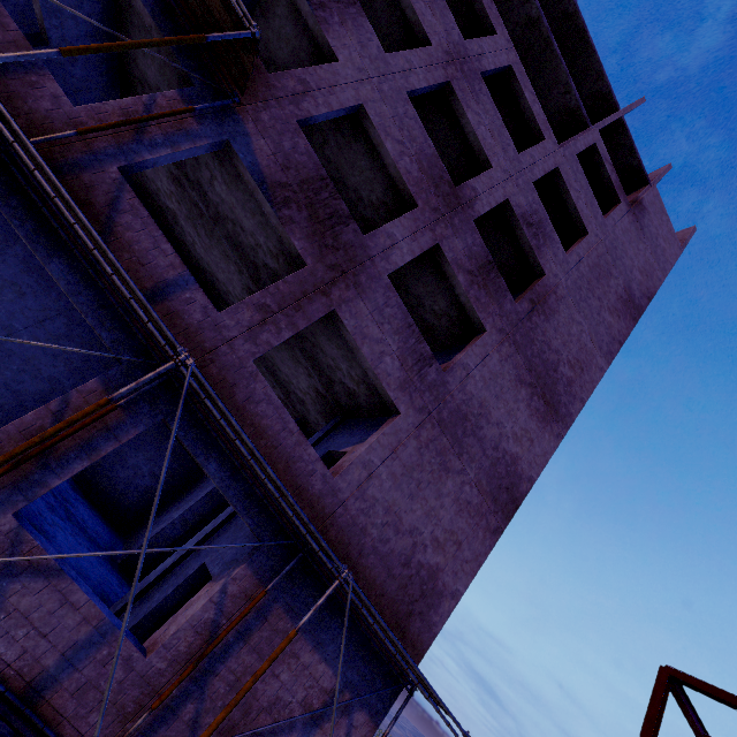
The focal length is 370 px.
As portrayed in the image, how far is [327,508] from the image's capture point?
7.50 meters

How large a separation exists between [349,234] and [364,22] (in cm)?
627

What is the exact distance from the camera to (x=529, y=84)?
14.0m

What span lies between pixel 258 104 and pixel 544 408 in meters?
11.2

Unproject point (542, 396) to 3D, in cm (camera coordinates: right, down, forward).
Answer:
(557, 90, 1177)

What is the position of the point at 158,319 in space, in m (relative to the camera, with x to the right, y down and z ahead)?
(-2.74, -0.64, 4.81)

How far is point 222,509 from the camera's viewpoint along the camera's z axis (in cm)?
1376

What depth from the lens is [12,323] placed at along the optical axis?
448 inches

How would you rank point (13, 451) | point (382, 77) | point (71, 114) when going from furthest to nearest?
point (382, 77), point (71, 114), point (13, 451)

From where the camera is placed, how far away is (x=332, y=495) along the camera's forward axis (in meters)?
7.59

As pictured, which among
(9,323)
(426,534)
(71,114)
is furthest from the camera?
(9,323)

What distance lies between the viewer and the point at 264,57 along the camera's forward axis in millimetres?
11461

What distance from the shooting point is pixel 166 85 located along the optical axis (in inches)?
346

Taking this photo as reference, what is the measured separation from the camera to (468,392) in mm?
10047

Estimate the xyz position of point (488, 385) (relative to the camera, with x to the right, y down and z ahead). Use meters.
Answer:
(3.43, 0.48, 10.52)

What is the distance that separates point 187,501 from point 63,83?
13592 mm

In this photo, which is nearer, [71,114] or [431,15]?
[71,114]

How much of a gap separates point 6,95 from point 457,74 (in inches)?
457

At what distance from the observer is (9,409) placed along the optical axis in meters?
11.1

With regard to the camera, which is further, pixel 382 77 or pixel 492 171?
pixel 492 171

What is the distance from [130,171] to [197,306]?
2.70m

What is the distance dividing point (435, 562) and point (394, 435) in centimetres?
318

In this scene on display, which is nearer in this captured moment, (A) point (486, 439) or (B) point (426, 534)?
(B) point (426, 534)
